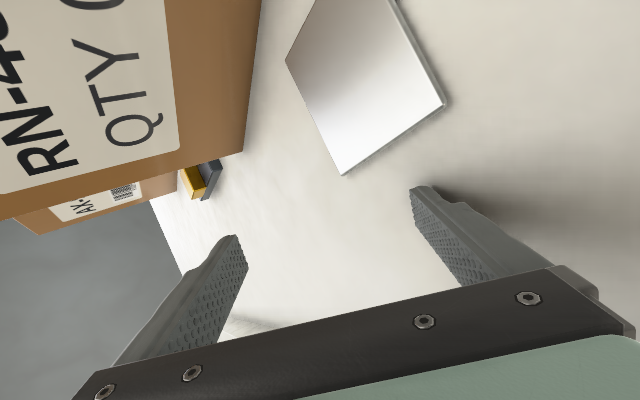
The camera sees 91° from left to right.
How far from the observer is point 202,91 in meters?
0.277

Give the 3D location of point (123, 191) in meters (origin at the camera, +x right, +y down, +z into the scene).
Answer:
(-0.449, -0.019, 0.722)

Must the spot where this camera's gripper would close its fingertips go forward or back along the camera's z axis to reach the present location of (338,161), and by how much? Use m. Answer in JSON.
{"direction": "forward", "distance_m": 0.042}

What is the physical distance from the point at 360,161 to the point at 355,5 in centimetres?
8.8

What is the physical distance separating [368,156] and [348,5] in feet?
0.278

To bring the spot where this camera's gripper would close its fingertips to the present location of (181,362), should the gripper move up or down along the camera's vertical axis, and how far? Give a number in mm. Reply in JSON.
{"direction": "down", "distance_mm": 20}

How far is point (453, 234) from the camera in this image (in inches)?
4.62

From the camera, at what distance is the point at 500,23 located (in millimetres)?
122

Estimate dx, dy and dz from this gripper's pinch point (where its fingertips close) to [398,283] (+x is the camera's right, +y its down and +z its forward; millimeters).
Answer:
(53, 43, 44)

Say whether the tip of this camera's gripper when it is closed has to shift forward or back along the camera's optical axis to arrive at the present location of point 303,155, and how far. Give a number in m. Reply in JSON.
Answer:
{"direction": "forward", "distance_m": 0.088}

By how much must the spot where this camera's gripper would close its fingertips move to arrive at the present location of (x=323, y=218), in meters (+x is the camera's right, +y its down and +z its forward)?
(0.000, -0.001, 0.098)

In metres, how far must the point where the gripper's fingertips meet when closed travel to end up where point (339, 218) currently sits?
0.078

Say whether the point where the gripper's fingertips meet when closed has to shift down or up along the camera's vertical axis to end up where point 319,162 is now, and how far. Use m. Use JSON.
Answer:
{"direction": "up", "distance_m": 0.048}

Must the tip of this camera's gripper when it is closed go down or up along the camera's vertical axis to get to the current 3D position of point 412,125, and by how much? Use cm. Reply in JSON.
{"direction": "up", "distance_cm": 5.7}

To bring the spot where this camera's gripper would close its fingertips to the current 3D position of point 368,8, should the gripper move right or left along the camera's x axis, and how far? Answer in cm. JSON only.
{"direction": "right", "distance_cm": 2.2}

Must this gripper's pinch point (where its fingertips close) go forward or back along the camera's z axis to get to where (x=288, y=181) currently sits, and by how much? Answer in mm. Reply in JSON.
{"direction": "forward", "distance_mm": 128}

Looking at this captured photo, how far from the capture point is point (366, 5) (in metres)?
0.162

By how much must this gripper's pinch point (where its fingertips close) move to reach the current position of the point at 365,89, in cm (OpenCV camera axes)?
(2.3, -8.2, -0.2)

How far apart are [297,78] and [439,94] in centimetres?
11.8

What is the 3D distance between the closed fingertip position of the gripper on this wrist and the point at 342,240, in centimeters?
8.8
